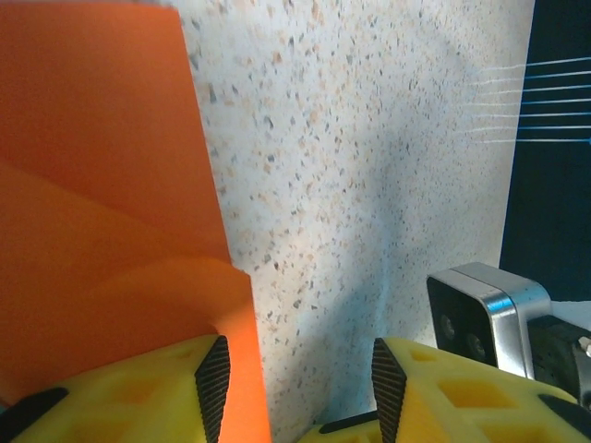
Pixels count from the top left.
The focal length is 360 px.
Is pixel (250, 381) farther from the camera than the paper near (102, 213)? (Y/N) Y.
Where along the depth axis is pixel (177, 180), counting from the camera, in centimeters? Pixel (177, 180) has a depth from the camera of 8.2 cm.
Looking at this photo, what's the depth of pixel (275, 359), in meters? The estimated depth of pixel (275, 359) from the camera is 0.127 m.
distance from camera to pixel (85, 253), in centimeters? The distance from the camera to pixel (85, 253) is 6.8 cm.
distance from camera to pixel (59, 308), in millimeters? In camera coordinates, pixel (59, 308) has a depth of 66 mm.
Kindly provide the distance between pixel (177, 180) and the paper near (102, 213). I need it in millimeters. Measured in 3D, the distance from pixel (177, 180) to the paper near (102, 213) is 18 mm.
